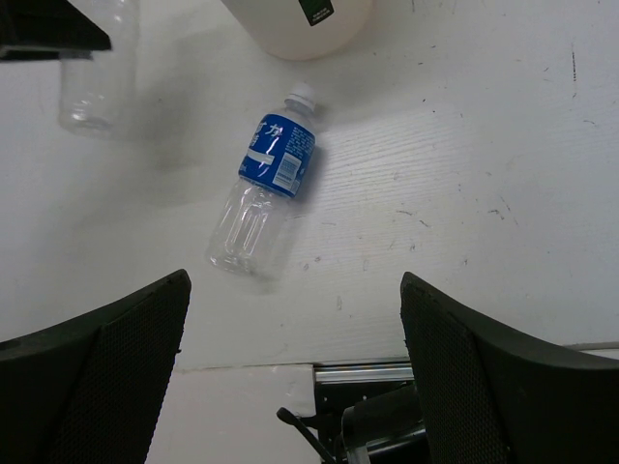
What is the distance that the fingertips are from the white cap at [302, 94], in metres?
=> 0.289
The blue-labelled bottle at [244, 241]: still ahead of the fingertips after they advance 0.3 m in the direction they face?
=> no
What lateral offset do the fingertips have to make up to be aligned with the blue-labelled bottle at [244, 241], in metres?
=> 0.069 left
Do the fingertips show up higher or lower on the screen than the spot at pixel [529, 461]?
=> higher
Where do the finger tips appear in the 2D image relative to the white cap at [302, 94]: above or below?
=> below
